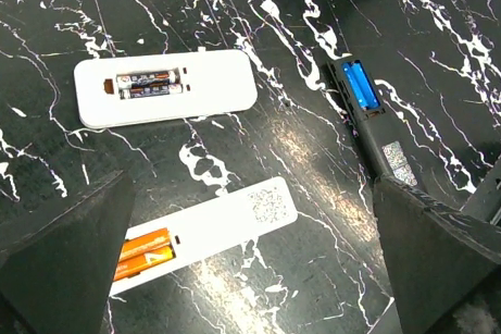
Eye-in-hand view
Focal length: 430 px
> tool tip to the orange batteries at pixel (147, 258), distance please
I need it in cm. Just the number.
15.4
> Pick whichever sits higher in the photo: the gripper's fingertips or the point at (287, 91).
the point at (287, 91)
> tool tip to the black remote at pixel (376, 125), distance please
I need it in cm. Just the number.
24.3
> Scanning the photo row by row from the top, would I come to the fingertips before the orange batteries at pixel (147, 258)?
yes
